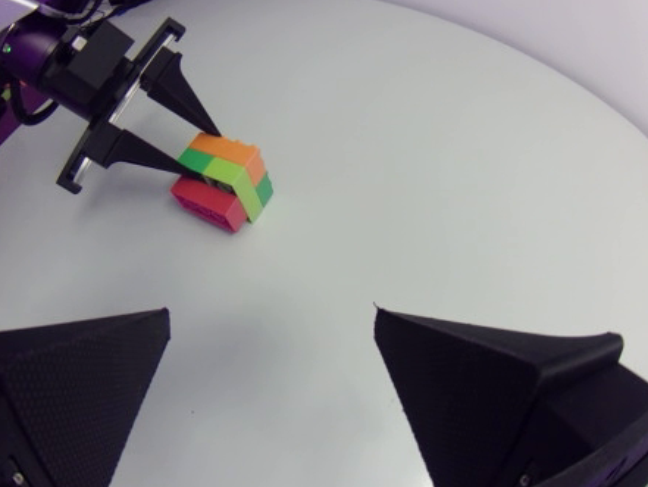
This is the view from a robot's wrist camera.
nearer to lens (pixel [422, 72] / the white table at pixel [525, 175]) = white table at pixel [525, 175]
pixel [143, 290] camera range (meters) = 0.267
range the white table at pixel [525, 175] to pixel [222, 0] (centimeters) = 71.4
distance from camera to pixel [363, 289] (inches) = 10.5
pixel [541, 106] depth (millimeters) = 380
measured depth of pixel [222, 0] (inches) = 23.5
